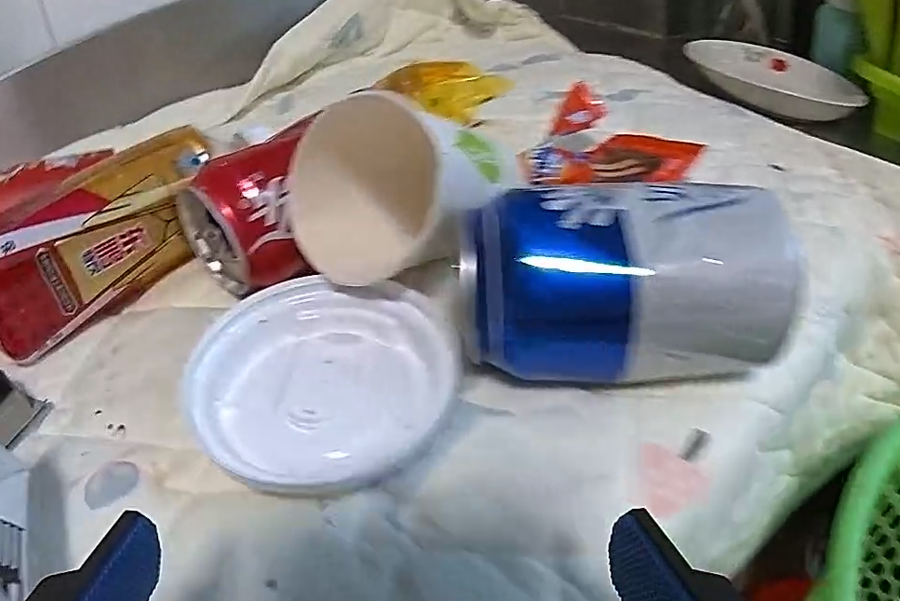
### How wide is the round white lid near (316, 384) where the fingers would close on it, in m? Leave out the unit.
0.096

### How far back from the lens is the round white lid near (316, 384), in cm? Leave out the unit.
21.0

